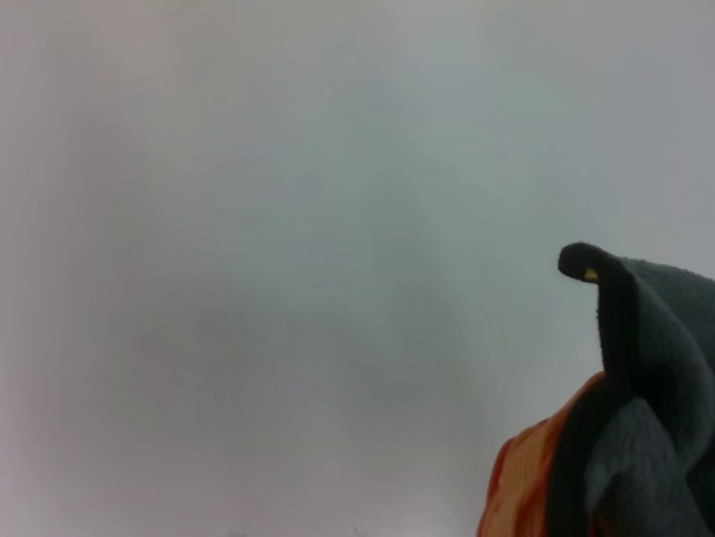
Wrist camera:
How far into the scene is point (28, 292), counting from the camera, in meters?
0.289 m

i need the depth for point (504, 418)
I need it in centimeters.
33.6 cm

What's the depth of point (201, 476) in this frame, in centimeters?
29.9 cm

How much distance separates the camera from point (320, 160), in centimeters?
32.4 cm

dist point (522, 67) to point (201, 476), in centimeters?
25.4 cm

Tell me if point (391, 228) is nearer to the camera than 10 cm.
no

